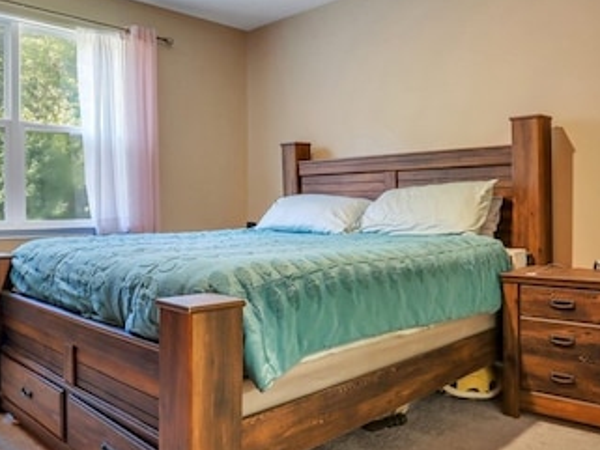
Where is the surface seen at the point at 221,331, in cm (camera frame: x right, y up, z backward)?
(-20, -28, -144)

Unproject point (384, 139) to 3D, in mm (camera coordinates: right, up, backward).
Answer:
(644, 652, -3996)

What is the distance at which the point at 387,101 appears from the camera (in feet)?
13.0

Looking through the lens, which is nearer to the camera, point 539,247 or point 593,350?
point 593,350

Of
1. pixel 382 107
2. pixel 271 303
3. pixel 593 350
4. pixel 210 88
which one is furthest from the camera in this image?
pixel 210 88

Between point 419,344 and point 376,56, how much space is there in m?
2.48

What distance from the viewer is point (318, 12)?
175 inches

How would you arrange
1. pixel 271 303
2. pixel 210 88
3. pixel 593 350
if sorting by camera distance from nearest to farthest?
pixel 271 303, pixel 593 350, pixel 210 88

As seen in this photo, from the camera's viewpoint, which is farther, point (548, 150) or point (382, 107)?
point (382, 107)

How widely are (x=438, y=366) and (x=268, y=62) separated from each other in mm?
3488

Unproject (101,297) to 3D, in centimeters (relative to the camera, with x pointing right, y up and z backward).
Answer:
(-70, -26, -199)

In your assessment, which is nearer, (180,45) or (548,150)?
(548,150)

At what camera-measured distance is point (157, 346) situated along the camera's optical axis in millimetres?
1671

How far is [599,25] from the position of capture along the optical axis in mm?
2823

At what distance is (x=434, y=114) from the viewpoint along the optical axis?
3660 millimetres

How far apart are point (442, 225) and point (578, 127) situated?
0.95m

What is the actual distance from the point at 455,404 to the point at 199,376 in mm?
1853

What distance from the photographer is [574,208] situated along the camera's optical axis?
2971 millimetres

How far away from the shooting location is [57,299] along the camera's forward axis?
234 cm

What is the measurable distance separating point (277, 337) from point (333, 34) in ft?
10.8

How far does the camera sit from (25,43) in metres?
3.91

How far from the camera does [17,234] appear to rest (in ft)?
12.7

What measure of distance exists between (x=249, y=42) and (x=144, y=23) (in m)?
1.06
